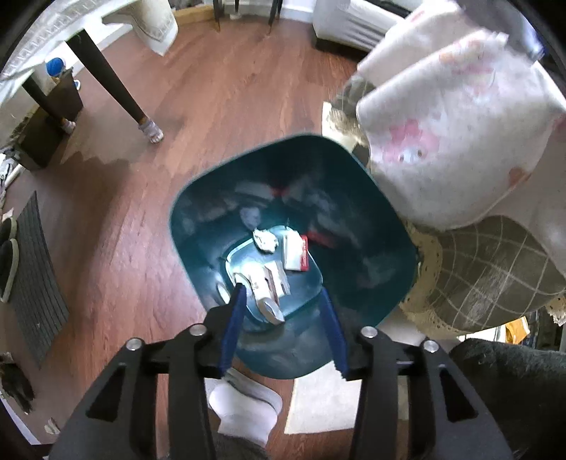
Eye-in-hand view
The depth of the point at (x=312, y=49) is 797 mm.
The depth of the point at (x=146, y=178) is 490 mm.
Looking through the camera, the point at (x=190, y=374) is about 54 mm away.
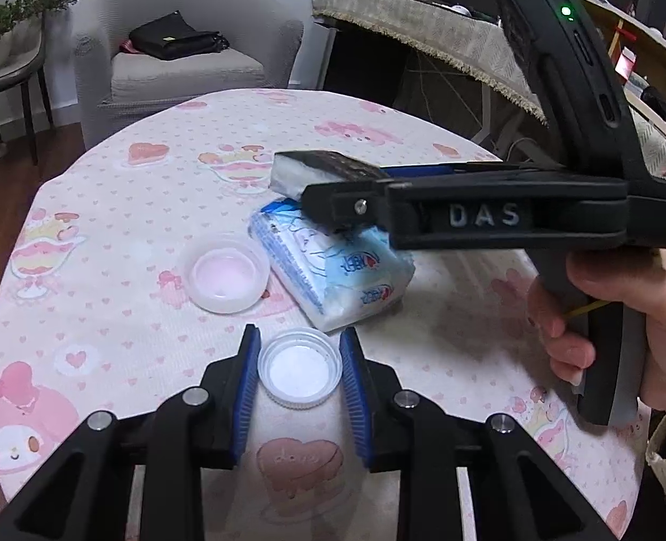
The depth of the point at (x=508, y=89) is 703 mm.
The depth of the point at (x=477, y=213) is 87 mm.
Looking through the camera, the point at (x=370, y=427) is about 75 mm away.
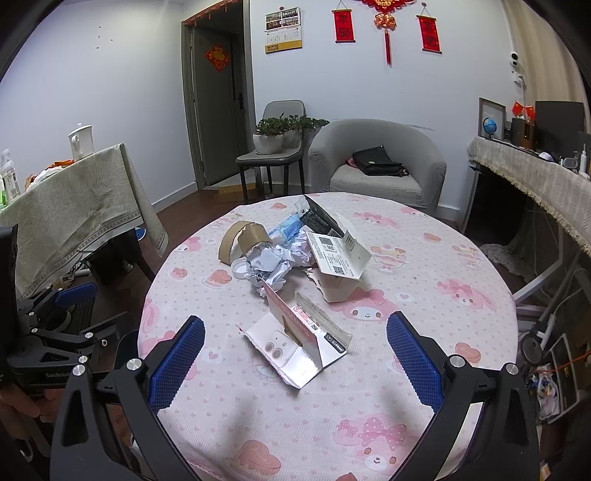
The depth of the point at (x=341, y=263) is 222 mm.
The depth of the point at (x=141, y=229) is 1554 mm.
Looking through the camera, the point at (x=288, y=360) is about 170 mm away.
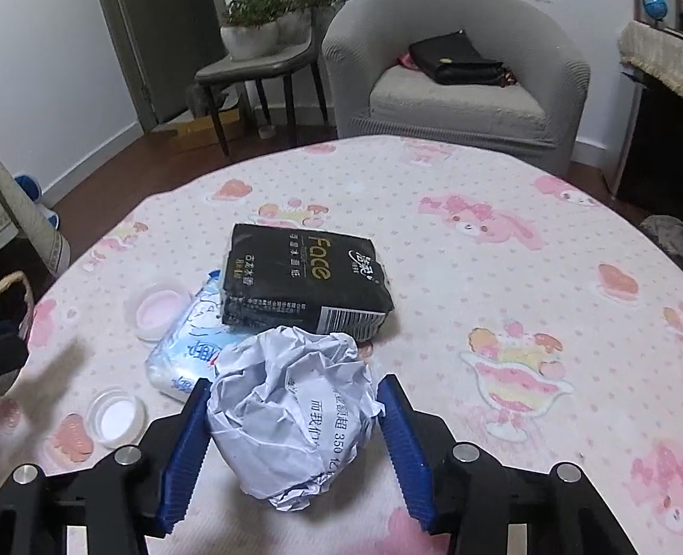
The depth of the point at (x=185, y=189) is 284 mm.
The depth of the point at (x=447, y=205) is 238 mm.
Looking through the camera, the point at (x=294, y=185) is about 270 mm away.
